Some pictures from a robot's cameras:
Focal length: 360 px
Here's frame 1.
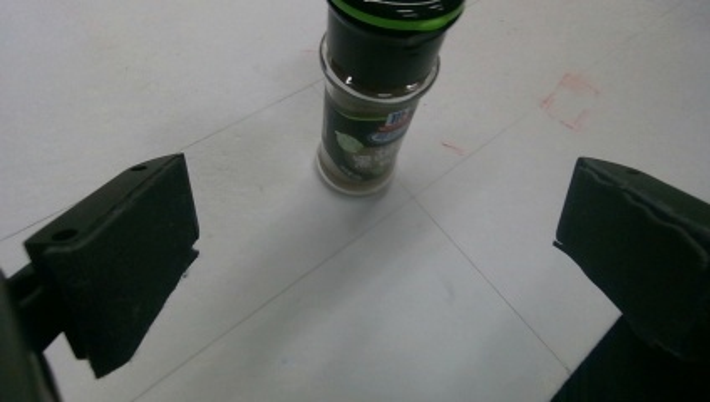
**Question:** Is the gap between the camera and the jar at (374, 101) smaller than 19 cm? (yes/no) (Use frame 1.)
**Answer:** Yes.

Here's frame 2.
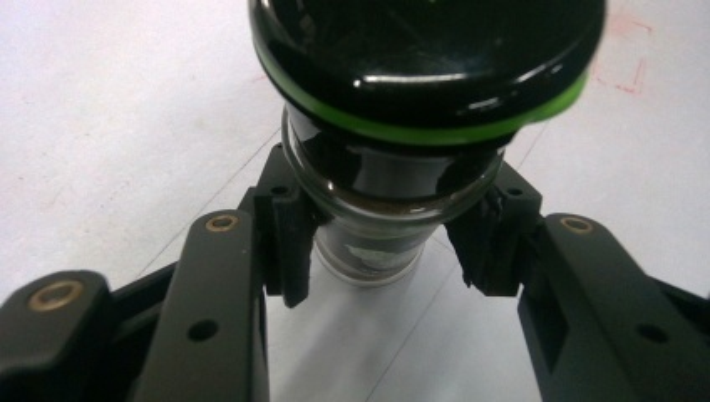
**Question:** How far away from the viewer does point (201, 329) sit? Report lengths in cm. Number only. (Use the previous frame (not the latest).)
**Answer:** 14.8

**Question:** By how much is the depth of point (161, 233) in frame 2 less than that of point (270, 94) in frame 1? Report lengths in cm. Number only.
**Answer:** 7.0

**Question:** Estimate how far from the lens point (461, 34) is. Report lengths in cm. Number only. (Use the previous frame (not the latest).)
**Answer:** 24.9

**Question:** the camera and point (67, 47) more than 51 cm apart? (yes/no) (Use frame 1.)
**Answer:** No.

